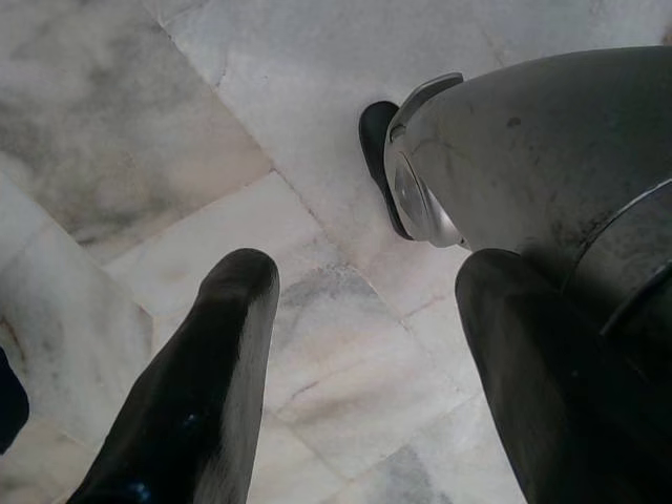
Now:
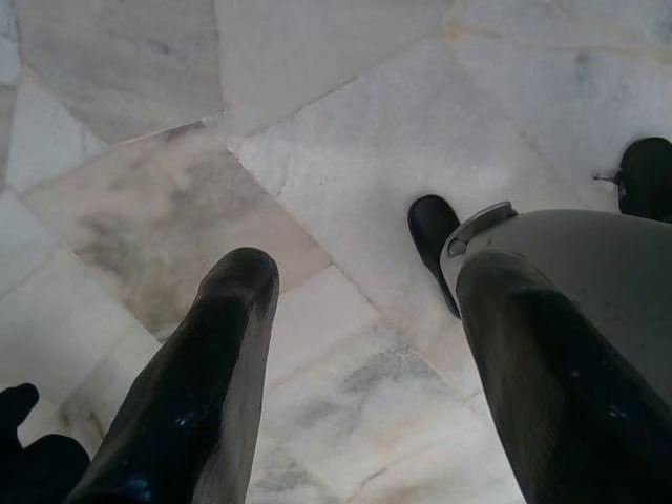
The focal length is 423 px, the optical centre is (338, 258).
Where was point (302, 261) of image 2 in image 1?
[241, 164]
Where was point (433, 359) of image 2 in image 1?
[372, 277]
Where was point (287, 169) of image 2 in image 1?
[228, 55]
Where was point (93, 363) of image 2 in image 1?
[2, 263]
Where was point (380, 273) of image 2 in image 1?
[325, 183]
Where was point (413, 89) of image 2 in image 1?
out of view
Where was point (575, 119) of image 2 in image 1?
[546, 31]
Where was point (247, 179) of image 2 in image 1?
[181, 62]
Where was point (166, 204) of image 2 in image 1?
[84, 84]
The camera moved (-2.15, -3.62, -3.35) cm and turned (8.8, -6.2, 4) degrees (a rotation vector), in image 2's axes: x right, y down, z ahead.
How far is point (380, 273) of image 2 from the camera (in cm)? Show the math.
Match in image 1: (325, 183)
Lens distortion: small
With the camera's turn undone = (325, 183) rotated by (-8.8, 6.2, -4) degrees = (368, 248)
Parallax in y = 248 - 273 = -25 px
Pixels from centre = 248 - 258 = -10 px
Depth = (focal length × move down - pixels from centre × move ahead) / parallax = (423 × (-3.62) - (-10) × (-3.35)) / (-25) = (-1531.26 - 33.5) / (-25) = -1564.76 / (-25) = 62.6 cm
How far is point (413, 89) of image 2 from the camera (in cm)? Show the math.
Match in image 1: out of view, so can't triangulate
Depth by eye ≈ 57.6 cm
